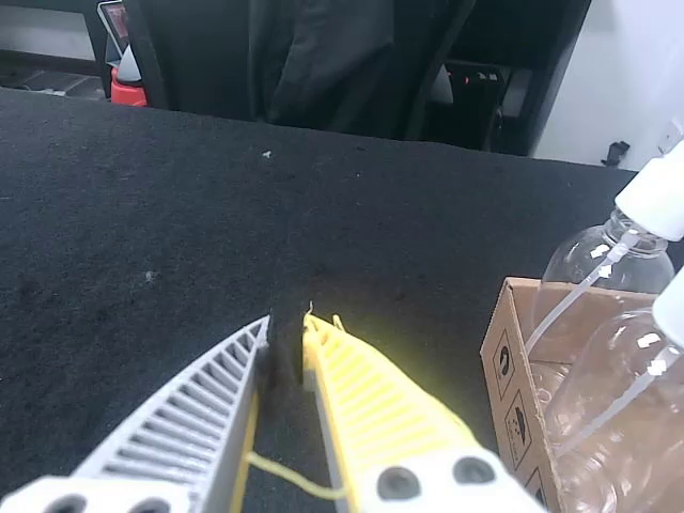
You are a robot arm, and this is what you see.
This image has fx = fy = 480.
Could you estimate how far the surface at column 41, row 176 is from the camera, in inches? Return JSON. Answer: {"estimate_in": 14.0}
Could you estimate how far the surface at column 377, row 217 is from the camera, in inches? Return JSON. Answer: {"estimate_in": 13.2}
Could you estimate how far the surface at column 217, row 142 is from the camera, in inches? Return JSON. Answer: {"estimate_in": 15.9}
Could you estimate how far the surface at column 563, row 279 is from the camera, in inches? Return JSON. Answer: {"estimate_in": 7.1}
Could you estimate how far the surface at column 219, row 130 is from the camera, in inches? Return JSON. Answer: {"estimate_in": 16.5}
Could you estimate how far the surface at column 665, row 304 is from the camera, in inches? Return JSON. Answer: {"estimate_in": 5.3}
